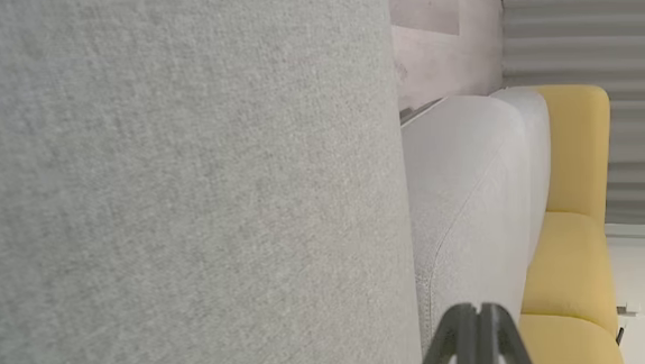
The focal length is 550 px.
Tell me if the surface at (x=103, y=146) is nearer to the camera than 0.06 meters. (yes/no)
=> No
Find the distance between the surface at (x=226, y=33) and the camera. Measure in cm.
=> 18.8 centimeters
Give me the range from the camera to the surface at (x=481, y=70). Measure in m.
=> 2.733 meters
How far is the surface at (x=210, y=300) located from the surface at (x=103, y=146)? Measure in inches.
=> 2.1 inches
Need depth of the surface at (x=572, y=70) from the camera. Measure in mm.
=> 3250 millimeters
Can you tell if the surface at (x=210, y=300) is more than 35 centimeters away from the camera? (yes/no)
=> No
